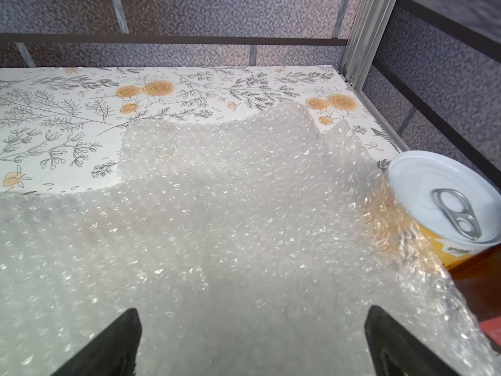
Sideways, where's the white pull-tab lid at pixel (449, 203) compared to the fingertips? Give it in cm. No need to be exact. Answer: 13 cm right
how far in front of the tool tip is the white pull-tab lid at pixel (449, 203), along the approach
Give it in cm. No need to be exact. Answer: 7 cm
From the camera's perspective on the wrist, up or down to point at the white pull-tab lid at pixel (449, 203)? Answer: Up
